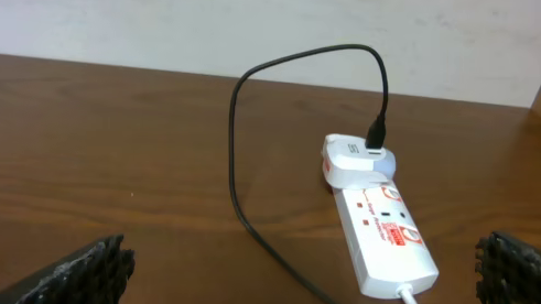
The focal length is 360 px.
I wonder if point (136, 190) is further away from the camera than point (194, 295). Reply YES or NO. YES
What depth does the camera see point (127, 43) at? about 574 millimetres
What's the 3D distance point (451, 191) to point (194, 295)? about 305 millimetres
